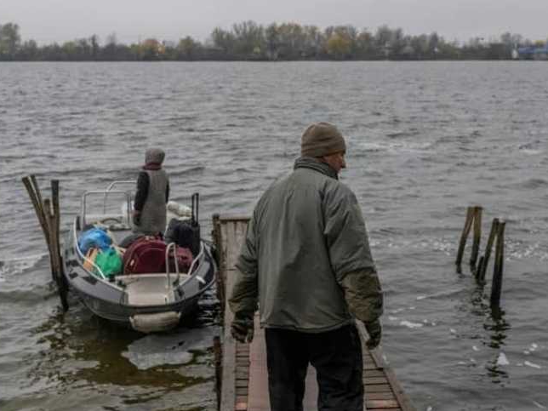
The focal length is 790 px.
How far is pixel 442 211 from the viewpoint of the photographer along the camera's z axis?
24375 millimetres

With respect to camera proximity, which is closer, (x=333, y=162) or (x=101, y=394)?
(x=333, y=162)

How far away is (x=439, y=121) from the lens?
2087 inches

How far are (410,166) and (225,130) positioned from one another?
17169mm

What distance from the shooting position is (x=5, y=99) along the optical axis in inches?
2871

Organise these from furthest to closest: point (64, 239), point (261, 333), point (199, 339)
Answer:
1. point (64, 239)
2. point (199, 339)
3. point (261, 333)

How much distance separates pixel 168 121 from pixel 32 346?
134 ft

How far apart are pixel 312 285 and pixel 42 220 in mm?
12523

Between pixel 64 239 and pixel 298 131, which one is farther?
pixel 298 131

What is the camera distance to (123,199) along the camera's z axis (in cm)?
2435

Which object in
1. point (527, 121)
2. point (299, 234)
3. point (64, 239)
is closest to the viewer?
point (299, 234)

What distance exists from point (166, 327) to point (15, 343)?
278 cm

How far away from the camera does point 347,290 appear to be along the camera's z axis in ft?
15.7

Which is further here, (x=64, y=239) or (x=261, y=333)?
(x=64, y=239)

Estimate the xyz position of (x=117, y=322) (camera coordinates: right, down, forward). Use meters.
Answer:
(-2.55, 1.92, 13.29)

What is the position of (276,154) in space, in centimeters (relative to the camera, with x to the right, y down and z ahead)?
(16, -245, 3795)

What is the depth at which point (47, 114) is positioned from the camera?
2281 inches

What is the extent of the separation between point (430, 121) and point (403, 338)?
41.1m

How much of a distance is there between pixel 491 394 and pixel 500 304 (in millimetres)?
4134

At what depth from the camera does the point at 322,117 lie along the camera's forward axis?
56.1 m

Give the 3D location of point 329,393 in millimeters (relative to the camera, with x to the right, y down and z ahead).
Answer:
(362, 1217, 5114)

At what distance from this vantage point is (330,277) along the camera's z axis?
16.0 ft

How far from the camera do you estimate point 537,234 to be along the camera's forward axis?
68.7 feet
